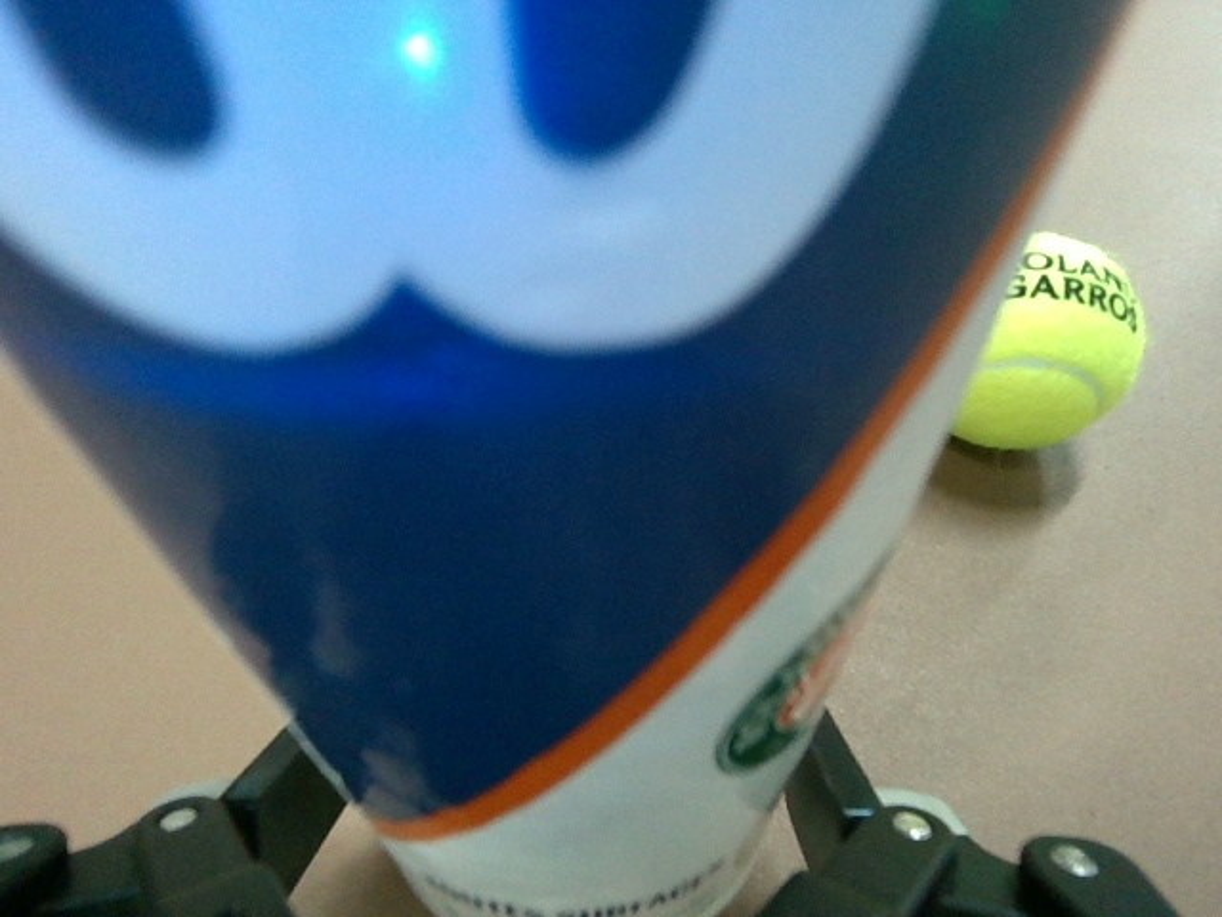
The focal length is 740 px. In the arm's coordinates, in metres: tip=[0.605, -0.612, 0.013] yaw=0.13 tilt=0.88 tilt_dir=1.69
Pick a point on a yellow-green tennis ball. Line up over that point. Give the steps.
Yellow-green tennis ball: pixel (1066, 344)
Spot straight below the gripper: (572, 771)
Offset right in the picture: about 0.136 m
Offset up in the picture: about 0.095 m
Picture right, in the arm's axes = (cos(yaw), sin(yaw)) = (cos(0.13), sin(0.13)) = (0.992, 0.130)
Picture up, in the arm's axes = (-sin(yaw), cos(yaw)) = (-0.130, 0.992)
Move = offset right * picture right + offset up * picture up = 0.136 * (0.992, 0.130) + 0.095 * (-0.130, 0.992) = (0.123, 0.112) m
Goal = tip + move = (0.605, -0.612) + (0.123, 0.112) = (0.728, -0.500) m
Length of the move = sqrt(0.123^2 + 0.112^2) = 0.166 m
Already lined up (within 0.02 m)? 0.166 >= 0.02, so no
